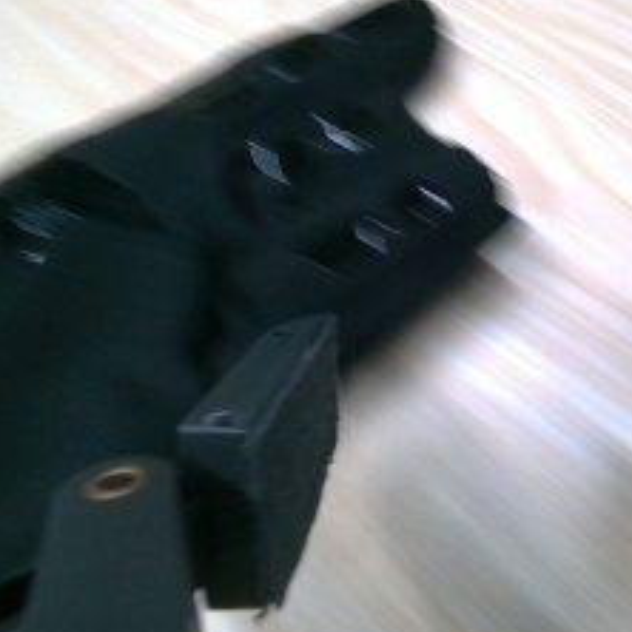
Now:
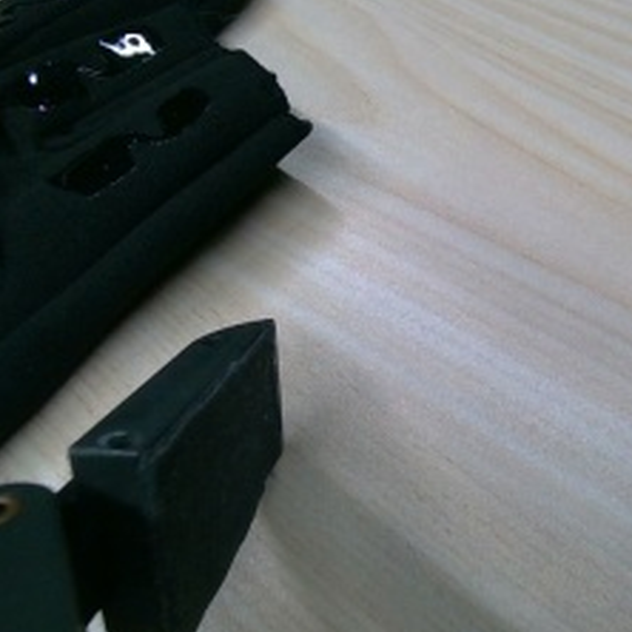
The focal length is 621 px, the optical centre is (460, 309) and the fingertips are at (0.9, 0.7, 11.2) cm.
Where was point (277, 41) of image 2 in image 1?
[465, 121]
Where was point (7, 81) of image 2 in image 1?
[252, 152]
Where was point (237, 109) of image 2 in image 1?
[457, 200]
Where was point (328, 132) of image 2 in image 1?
[521, 220]
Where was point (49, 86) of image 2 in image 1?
[287, 161]
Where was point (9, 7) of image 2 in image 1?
[251, 82]
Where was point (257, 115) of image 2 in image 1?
[469, 203]
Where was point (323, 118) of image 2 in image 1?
[514, 204]
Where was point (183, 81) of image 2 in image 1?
[410, 168]
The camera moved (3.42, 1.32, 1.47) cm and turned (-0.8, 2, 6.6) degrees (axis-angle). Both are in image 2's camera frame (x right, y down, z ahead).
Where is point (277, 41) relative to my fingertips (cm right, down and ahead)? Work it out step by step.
In image 1: (465, 121)
Lens distortion: small
With the camera's turn undone = (465, 121) rotated by (0.8, -2, -6.6) degrees = (421, 113)
Parallax in x = 421 - 277 = 144 px
Pixels from centre = 421 - 460 = -39 px
Depth = (focal length * move right - pixels from centre * move ahead) / parallax = (621 * 3.42 - (-39) * 1.47) / 144 = (2123.82 - (-57.33)) / 144 = 2181.15 / 144 = 15.1 cm
Right of the camera = (x - centre x) * depth / focal length = (277 - 460) * 15.1 / 621 = -4.4 cm
Down from the camera = (y - centre y) * depth / focal length = (41 - 309) * 15.1 / 621 = -6.5 cm
Offset = (right, down, depth) - fingertips = (-4.4, -6.5, 15.1) - (0.9, 0.7, 11.2) = (-5.3, -7.2, 3.9) cm
Between the fingers? no
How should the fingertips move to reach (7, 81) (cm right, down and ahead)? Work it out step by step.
In image 1: (252, 152)
Lens distortion: small
With the camera's turn undone = (252, 152) rotated by (0.8, -2, -6.6) degrees = (209, 167)
Parallax in x = 209 - 7 = 202 px
Pixels from centre = 209 - 460 = -251 px
Depth = (focal length * move right - pixels from centre * move ahead) / parallax = (621 * 3.42 - (-251) * 1.47) / 202 = (2123.82 - (-368.97)) / 202 = 2492.79 / 202 = 12.3 cm
Right of the camera ≈ -9.1 cm
Down from the camera ≈ -4.6 cm
Offset = (right, down, depth) - fingertips = (-9.1, -4.6, 12.3) - (0.9, 0.7, 11.2) = (-10.0, -5.3, 1.1) cm
Between the fingers? no
